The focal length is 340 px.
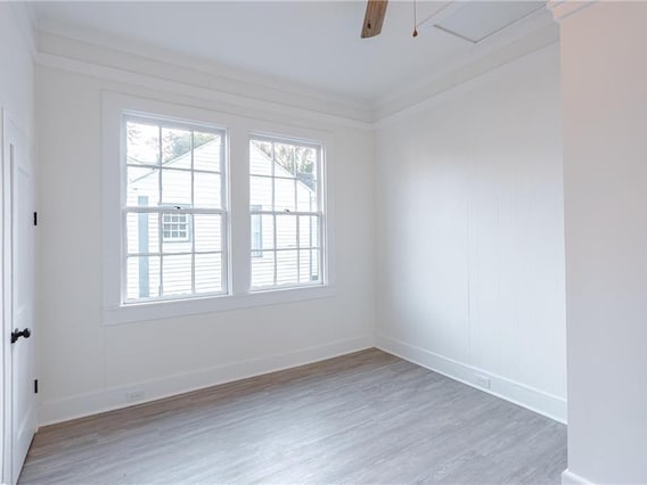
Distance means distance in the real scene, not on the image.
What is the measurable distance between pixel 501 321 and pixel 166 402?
2902 millimetres

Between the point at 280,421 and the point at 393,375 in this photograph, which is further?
the point at 393,375

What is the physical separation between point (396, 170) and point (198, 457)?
328 centimetres

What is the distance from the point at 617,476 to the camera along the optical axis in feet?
5.28

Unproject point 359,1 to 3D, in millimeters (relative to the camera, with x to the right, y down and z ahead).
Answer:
(242, -1658, 2348)

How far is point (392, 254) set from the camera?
158 inches

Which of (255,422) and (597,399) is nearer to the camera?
(597,399)

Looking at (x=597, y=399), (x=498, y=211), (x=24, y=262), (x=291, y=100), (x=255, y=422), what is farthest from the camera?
(x=291, y=100)

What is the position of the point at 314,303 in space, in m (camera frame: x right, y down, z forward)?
(-0.10, 0.68, 3.79)

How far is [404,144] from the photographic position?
381cm

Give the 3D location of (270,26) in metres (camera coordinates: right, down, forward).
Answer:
(-0.41, -1.66, 2.59)

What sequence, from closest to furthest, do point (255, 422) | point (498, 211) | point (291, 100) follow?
1. point (255, 422)
2. point (498, 211)
3. point (291, 100)

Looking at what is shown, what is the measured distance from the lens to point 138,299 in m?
2.85

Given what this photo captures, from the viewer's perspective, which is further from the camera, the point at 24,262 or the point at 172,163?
the point at 172,163

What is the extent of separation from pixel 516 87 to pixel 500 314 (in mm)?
1879

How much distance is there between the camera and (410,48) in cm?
298

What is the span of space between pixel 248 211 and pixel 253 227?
0.61ft

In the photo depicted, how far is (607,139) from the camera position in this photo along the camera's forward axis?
1.62 m

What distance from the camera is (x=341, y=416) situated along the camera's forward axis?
8.54 ft

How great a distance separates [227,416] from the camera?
2.58 meters

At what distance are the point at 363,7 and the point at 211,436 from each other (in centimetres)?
318

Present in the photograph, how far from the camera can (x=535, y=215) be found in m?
2.70

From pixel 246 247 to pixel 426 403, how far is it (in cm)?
212
